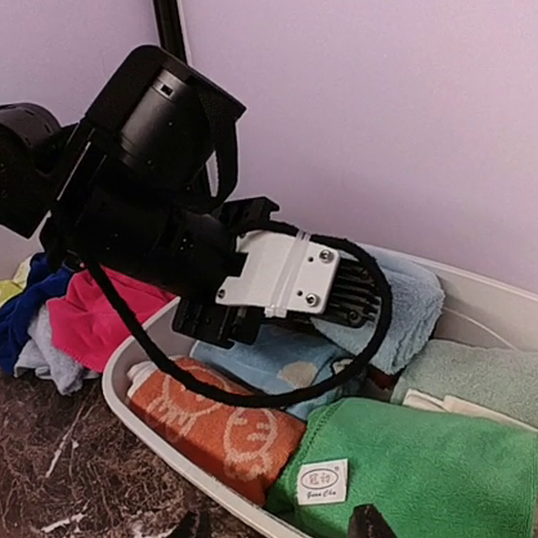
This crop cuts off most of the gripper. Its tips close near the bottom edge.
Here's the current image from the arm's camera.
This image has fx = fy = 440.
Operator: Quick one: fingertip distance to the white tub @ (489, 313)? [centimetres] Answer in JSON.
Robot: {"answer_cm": 33.2}
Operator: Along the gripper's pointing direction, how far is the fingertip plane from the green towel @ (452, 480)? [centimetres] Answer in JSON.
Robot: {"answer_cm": 8.2}
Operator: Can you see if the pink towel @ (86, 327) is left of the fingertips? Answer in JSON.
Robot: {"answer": true}
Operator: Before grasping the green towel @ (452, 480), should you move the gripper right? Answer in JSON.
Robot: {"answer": true}
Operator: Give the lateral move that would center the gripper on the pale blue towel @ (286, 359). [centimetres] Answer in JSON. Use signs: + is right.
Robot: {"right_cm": 0.4}
